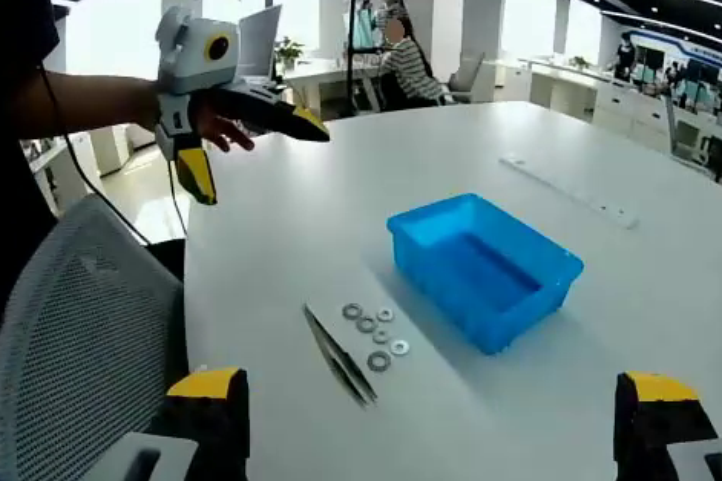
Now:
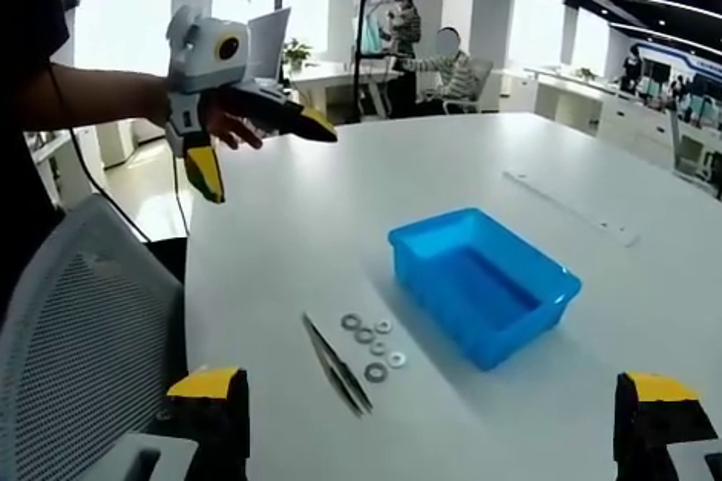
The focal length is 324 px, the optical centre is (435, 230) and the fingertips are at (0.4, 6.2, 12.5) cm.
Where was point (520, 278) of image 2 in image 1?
[521, 261]
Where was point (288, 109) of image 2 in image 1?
[280, 109]
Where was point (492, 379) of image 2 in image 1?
[497, 363]
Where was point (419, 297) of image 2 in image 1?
[420, 284]
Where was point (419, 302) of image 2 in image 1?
[420, 289]
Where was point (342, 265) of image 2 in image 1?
[342, 257]
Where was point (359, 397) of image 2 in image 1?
[363, 387]
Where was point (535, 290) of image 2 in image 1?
[537, 273]
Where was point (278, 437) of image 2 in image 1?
[280, 433]
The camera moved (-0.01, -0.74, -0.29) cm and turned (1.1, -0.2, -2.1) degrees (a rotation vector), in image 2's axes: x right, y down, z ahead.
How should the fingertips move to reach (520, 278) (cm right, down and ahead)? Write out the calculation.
In image 1: (521, 261)
Lens distortion: small
With the camera's turn undone = (521, 261) rotated by (-1.1, 0.2, 2.1) degrees = (521, 270)
Parallax in y = 270 − 278 = -8 px, too small to triangulate
Depth by eye ≈ 34.5 cm
Right of the camera ≈ 9.3 cm
Down from the camera ≈ 5.2 cm
From the fingertips = (right, down, depth) − fingertips = (9.3, 5.2, 34.5) − (0.4, 6.2, 12.5) = (8.9, -1.0, 22.0) cm
Between the fingers? no
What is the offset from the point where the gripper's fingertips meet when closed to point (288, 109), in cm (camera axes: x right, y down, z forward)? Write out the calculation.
In image 1: (280, 109)
Lens distortion: too large to triangulate
Depth by eye ≈ 25.9 cm
Right of the camera ≈ -13.3 cm
Down from the camera ≈ -11.1 cm
From the fingertips = (right, down, depth) − fingertips = (-13.3, -11.1, 25.9) − (0.4, 6.2, 12.5) = (-13.7, -17.3, 13.4) cm
Between the fingers? no
